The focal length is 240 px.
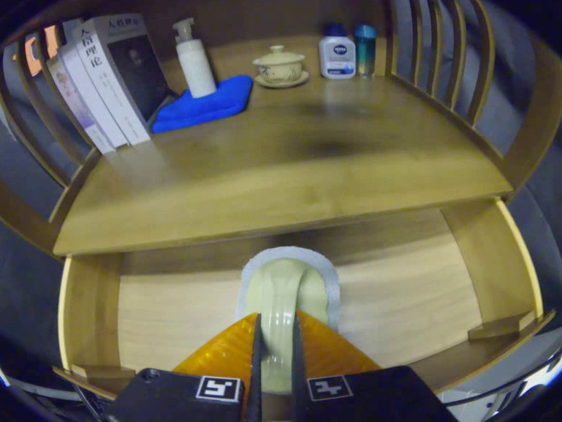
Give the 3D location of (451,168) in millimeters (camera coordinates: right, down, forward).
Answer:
(167, -50, 183)

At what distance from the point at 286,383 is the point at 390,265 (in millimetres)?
214

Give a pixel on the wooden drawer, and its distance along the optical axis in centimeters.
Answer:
[447, 276], 23.6 centimeters

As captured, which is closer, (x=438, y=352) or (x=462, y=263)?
(x=438, y=352)

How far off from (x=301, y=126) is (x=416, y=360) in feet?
1.107

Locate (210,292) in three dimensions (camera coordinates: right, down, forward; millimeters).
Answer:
(-84, 111, 256)

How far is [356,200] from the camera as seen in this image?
0.562ft

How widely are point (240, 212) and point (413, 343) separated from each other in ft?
0.818

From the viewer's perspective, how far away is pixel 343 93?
30.9 centimetres

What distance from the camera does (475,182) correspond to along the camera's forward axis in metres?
0.169

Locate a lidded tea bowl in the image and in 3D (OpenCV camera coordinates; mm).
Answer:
(280, 66), at (-1, -250, 288)

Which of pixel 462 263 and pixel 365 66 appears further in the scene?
pixel 365 66

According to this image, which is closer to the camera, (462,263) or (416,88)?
(462,263)

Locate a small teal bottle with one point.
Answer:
(365,50)

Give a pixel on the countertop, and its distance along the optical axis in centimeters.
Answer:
(273,167), 20.6 centimeters

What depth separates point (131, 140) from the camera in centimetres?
27.9

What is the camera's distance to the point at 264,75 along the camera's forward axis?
314 millimetres

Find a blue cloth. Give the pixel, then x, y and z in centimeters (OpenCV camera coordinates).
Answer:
[207, 105], at (-10.0, -16.9, 28.5)

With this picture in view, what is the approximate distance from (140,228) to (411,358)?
32.0 centimetres

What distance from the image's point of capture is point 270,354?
10.4cm

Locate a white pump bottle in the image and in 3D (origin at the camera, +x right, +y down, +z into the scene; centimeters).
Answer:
(194, 61), at (-13.7, -27.8, 28.1)

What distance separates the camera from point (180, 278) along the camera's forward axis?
271 mm

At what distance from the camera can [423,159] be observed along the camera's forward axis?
195 mm
